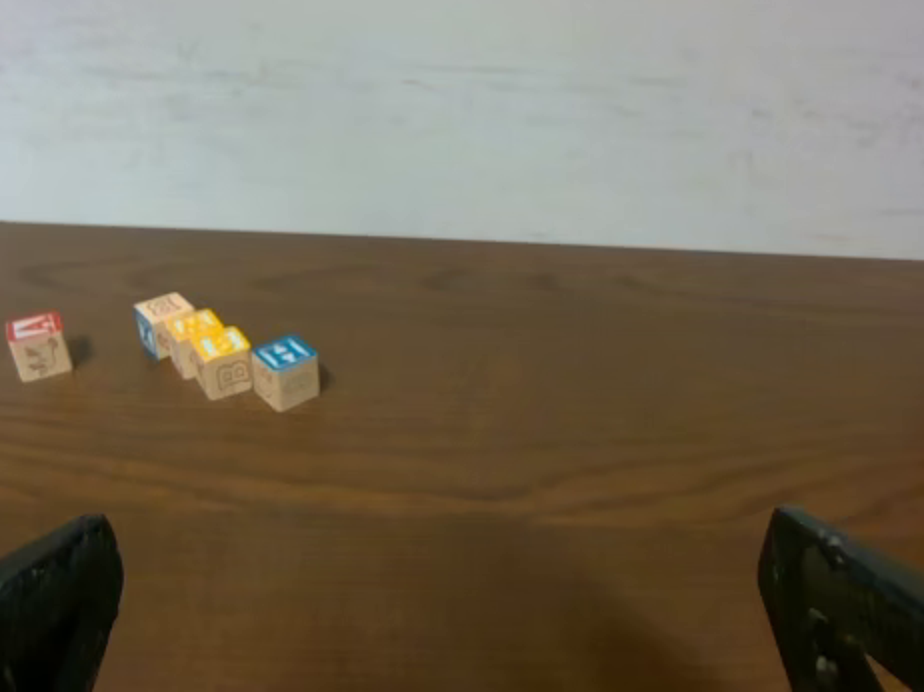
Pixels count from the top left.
Width-wise, the numeral block at <287, 365> comes in at 4.0 cm.
